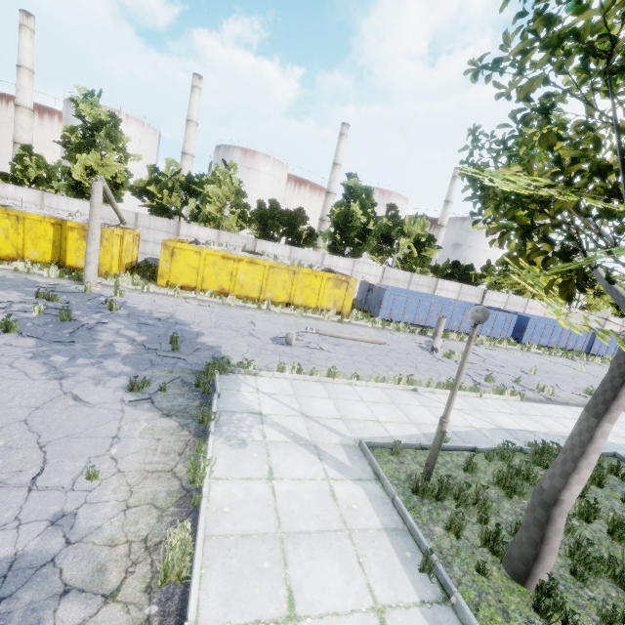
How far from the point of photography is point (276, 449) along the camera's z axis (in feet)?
19.5

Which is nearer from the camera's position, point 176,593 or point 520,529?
point 176,593

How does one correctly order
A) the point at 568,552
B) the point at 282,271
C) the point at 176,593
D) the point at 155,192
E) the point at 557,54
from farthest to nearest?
the point at 155,192
the point at 282,271
the point at 568,552
the point at 176,593
the point at 557,54

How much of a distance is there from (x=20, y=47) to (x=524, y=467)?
66.4m

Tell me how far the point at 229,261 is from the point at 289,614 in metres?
16.7

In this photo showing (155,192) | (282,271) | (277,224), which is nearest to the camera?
(282,271)

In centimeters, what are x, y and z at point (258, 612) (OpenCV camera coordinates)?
(-57, 317, 330)

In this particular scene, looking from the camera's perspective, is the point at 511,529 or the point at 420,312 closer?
the point at 511,529

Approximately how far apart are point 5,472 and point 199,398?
3.29 m

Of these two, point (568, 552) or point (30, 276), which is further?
point (30, 276)

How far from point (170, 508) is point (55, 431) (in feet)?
8.57

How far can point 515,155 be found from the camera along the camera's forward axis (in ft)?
16.6

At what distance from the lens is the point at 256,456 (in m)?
5.65

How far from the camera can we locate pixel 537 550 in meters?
4.10

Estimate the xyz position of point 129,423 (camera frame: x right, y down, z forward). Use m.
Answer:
(-3.39, 2.05, 5.79)

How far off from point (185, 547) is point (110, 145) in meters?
29.2

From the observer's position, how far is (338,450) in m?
6.34

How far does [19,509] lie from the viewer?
3.82 metres

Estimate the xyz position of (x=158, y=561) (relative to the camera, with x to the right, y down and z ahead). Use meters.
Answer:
(-1.76, 2.85, 3.58)

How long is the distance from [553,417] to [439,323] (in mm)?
9292

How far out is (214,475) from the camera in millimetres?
5012

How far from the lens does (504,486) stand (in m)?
6.18

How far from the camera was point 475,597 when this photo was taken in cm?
397
